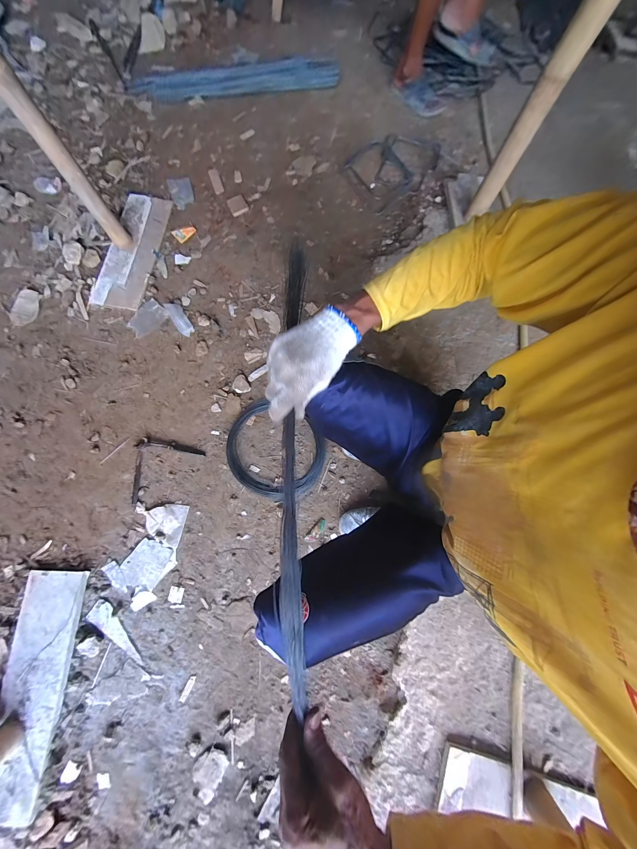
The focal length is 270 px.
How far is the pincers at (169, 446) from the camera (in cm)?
83.5
